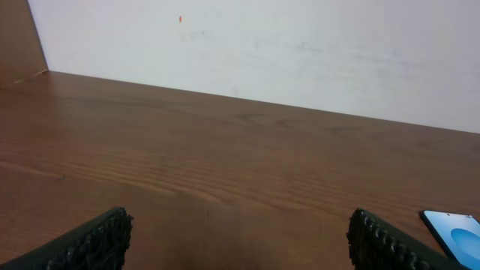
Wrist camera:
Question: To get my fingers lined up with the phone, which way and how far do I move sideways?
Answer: 28.0 centimeters to the right

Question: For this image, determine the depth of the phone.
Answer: 31.7 centimeters

